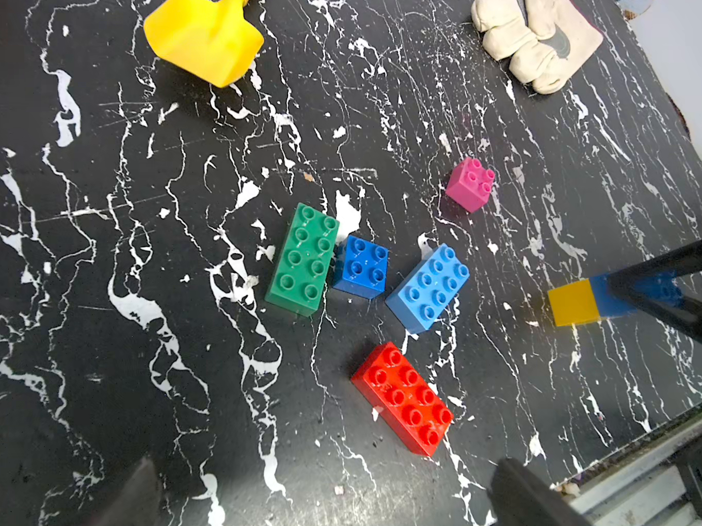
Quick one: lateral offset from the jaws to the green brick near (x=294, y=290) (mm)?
Left: 20 millimeters.

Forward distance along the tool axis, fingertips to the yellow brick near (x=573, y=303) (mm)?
About 192 millimeters.

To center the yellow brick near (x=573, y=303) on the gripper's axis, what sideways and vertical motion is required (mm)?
Right: 210 millimeters; down: 59 millimeters.

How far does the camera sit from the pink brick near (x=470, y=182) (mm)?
About 293 millimeters.

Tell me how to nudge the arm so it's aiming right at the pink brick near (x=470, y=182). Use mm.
Right: 122 millimeters; up: 27 millimeters.

